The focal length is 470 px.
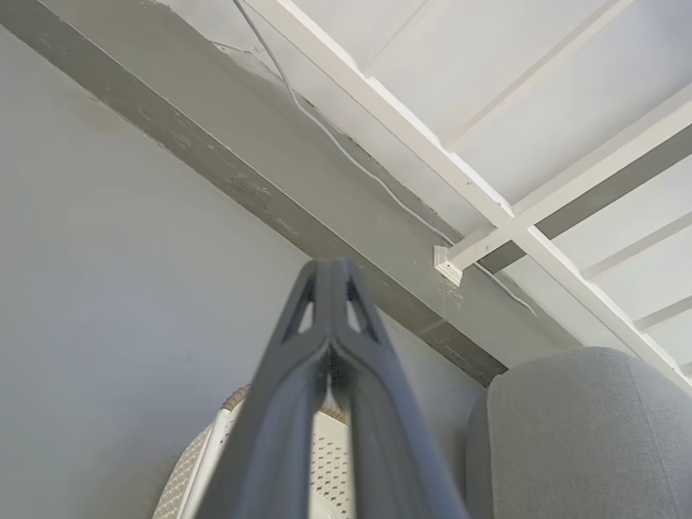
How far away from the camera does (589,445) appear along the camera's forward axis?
23.56 inches

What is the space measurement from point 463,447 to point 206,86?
77.5 centimetres

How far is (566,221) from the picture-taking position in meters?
1.094

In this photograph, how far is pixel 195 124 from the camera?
698mm

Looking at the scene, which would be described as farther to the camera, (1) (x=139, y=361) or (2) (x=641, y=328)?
(2) (x=641, y=328)

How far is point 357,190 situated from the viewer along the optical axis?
3.034 feet

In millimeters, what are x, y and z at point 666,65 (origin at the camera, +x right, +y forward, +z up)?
(619, 912, 376)

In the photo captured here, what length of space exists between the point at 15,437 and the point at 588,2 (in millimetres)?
1089

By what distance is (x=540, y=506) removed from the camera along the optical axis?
0.589 meters

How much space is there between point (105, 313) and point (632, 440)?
648 mm

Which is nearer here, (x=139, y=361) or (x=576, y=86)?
(x=139, y=361)

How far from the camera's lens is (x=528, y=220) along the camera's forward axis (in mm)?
881

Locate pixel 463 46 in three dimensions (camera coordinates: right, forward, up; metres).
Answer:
(0.236, 0.939, 0.432)

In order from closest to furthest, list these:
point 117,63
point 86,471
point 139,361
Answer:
1. point 86,471
2. point 139,361
3. point 117,63

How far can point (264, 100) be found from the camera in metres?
0.872

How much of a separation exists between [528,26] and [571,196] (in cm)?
34.7

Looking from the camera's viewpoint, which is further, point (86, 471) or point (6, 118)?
point (6, 118)

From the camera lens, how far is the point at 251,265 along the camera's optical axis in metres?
0.726

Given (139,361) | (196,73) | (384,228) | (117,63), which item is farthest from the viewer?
(384,228)

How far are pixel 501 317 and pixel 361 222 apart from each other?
0.407m

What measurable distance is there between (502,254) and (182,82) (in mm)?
819

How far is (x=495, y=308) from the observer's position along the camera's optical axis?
1.053 meters

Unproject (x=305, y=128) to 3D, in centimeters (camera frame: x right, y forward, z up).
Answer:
(-8.1, 91.8, 26.3)
